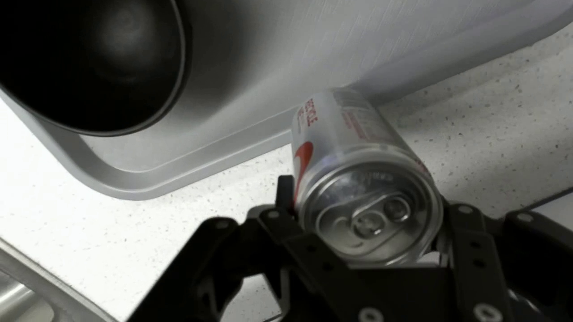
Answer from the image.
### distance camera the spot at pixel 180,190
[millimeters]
298 mm

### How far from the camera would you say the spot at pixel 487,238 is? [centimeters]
9.6 cm

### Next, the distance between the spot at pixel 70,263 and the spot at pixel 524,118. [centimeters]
44.9 cm

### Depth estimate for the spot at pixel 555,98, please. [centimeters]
24.7 cm

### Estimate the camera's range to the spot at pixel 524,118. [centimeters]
25.6 cm

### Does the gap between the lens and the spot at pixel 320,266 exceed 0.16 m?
No

